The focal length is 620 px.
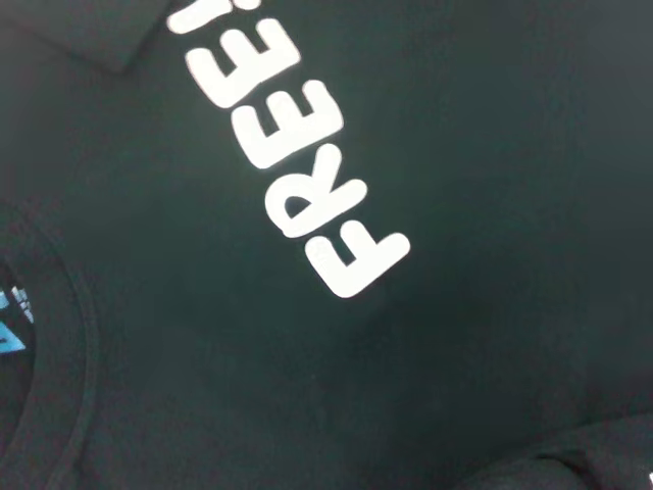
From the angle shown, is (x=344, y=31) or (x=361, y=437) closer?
(x=361, y=437)

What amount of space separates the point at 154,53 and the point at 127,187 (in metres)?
0.073

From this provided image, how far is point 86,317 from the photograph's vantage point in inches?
11.55

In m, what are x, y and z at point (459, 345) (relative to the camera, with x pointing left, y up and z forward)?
(-0.063, -0.049, 0.306)

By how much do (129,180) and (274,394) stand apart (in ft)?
0.419

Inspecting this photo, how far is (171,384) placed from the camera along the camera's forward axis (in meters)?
0.291

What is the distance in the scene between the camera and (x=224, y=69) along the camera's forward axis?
325 mm

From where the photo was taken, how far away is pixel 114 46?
0.322 m

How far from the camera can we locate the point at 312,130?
322 millimetres

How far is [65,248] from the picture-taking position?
29.9 cm

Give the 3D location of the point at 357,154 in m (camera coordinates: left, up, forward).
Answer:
(-0.013, 0.048, 0.321)

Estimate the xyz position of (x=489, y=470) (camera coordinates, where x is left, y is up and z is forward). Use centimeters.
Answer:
(-7.4, -10.5, 29.5)

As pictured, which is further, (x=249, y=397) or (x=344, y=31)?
(x=344, y=31)

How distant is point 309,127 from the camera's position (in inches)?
12.67

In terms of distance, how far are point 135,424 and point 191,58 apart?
0.184m

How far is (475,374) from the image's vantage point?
30.4 centimetres

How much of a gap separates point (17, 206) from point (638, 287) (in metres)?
0.312

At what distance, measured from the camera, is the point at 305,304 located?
11.94 inches

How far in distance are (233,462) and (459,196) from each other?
172mm

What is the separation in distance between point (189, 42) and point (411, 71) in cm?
11.8
